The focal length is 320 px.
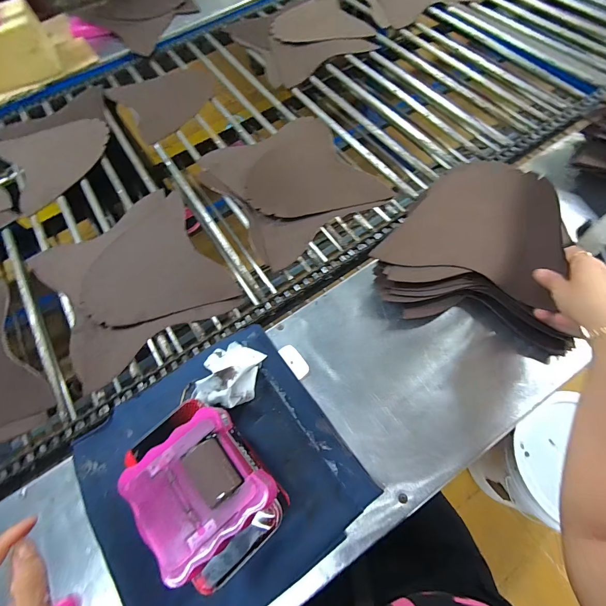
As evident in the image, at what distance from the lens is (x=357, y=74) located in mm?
778

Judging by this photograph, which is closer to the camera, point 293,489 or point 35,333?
point 293,489

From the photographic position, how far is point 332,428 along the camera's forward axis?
427mm

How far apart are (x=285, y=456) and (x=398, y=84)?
806 mm

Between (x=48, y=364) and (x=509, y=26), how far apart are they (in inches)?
50.03

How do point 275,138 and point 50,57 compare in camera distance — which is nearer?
point 275,138

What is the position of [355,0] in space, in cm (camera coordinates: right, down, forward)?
(14.7, -83.8, 89.3)

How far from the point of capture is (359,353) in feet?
1.533

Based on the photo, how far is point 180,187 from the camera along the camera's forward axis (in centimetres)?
64.3

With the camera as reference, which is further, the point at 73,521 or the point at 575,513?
the point at 73,521

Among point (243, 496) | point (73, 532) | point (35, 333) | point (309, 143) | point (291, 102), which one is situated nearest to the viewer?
point (243, 496)

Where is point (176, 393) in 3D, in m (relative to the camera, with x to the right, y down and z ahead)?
(-0.177, 0.126, 0.451)

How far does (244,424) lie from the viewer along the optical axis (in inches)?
16.87

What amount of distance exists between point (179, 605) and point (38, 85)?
1.135 m

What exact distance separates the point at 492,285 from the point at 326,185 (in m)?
0.346

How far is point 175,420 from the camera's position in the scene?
356mm

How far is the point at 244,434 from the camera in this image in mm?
423

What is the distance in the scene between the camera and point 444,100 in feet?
2.260

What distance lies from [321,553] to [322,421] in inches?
5.57

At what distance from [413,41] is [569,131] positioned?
450mm

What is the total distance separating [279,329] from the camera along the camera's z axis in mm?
496

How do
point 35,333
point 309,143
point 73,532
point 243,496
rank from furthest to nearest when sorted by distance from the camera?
point 309,143 > point 35,333 > point 73,532 > point 243,496

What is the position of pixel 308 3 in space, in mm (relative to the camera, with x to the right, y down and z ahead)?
(16, -829, 891)
